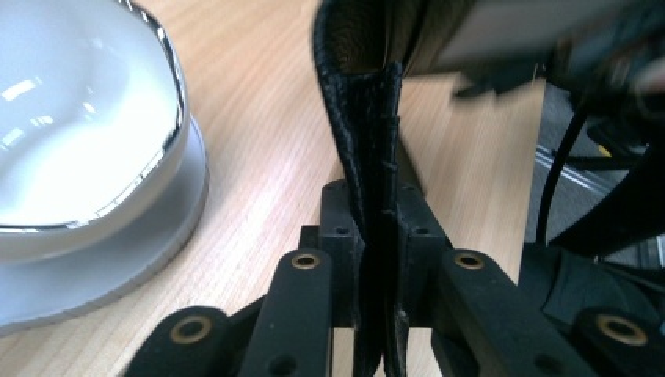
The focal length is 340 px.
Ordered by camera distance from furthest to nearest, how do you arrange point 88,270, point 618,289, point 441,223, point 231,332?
point 618,289 > point 441,223 > point 88,270 > point 231,332

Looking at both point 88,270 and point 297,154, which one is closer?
point 88,270

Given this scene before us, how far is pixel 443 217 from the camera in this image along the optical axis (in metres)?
0.256

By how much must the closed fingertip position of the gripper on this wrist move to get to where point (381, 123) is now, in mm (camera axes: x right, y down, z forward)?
(3, -25, -24)

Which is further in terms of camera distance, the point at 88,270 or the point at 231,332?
the point at 88,270

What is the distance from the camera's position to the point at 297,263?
73 mm

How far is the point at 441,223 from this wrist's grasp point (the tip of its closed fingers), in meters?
0.158

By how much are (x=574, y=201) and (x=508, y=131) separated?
4.257ft

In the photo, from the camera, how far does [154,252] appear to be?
18.7 cm

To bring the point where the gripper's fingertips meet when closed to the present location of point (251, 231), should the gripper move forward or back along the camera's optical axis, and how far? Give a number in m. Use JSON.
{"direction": "forward", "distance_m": 0.105}

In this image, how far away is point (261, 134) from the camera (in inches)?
10.03

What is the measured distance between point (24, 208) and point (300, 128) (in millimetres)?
173

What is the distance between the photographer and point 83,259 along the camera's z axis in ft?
0.579

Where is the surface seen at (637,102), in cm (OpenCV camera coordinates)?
(13.4, -3.8, 14.9)

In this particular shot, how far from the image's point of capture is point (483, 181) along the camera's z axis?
284mm

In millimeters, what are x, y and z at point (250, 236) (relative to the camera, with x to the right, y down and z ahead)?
(-52, 30, 216)

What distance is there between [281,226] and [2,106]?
16.5cm

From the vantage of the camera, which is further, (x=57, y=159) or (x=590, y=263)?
(x=590, y=263)

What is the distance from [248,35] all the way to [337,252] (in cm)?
28.0

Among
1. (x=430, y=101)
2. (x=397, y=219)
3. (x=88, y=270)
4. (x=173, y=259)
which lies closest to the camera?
(x=397, y=219)

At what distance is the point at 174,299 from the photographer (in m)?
0.189

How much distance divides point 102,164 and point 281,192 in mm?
108

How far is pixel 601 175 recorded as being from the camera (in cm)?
145.0

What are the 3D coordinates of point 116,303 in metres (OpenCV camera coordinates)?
(-0.116, 0.062, 0.181)

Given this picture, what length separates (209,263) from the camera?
0.203 m

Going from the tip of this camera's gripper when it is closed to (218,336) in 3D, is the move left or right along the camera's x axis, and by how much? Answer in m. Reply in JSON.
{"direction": "left", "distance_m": 0.028}

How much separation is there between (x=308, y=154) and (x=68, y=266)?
0.158 metres
